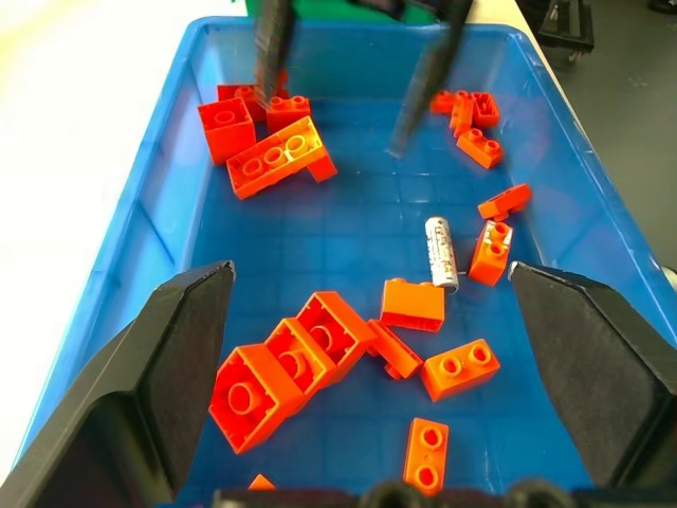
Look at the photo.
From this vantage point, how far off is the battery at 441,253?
About 8.7 in.
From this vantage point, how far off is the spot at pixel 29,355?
About 7.7 in.
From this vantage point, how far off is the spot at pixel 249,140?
About 10.1 in.
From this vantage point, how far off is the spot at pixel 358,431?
About 7.1 in.
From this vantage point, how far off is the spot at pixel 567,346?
About 3.1 in.
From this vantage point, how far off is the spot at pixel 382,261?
About 9.2 in.
